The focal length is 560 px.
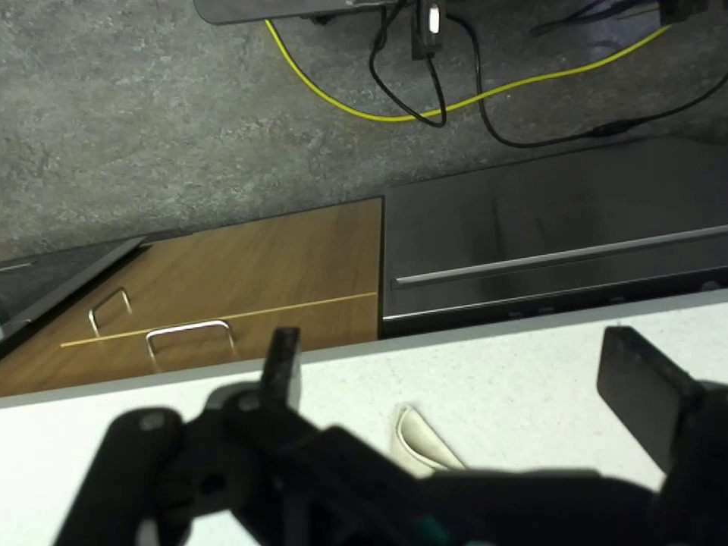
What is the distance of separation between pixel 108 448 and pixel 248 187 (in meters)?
1.390

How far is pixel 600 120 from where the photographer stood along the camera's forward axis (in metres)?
1.277

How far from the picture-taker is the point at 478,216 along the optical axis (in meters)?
0.882

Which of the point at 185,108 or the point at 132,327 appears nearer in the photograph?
the point at 132,327

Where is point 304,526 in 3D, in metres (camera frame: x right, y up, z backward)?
(-0.011, -0.045, -0.098)

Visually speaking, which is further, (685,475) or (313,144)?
(313,144)

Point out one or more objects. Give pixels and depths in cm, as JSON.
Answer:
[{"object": "cloth", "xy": [412, 448], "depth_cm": 56.5}]

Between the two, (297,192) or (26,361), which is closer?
(26,361)

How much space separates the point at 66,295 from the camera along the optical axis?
0.979m

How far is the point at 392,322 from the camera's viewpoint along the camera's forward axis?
0.586 meters

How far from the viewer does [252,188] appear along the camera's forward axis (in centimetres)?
144.2

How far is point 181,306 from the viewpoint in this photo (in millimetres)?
843

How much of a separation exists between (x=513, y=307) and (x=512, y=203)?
39.1 cm

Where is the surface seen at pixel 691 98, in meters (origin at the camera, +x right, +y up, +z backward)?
(0.715, 0.381, -1.253)

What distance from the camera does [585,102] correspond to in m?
1.266

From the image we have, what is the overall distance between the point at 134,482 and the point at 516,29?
1.317 meters

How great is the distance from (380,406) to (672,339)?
27.1 cm

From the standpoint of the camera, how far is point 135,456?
9.6cm
